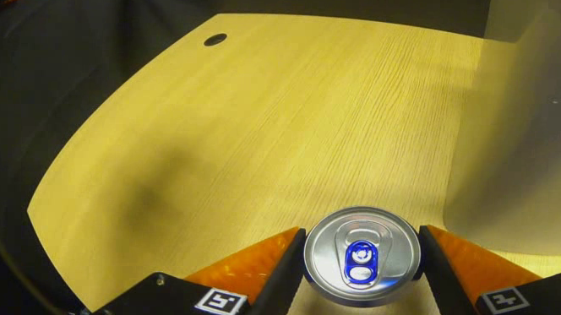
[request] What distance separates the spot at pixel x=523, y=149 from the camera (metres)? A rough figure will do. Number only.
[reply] 0.09
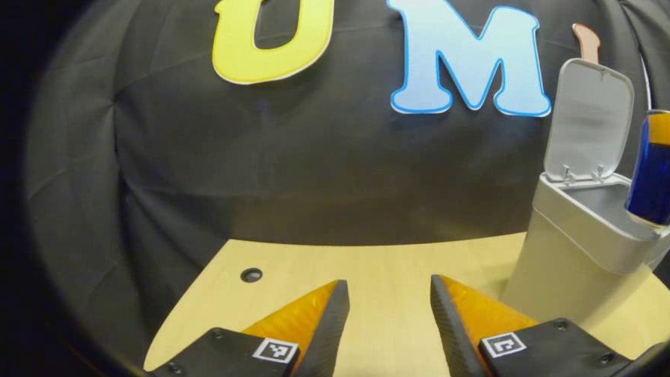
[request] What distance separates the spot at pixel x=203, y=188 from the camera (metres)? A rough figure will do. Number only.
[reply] 0.63
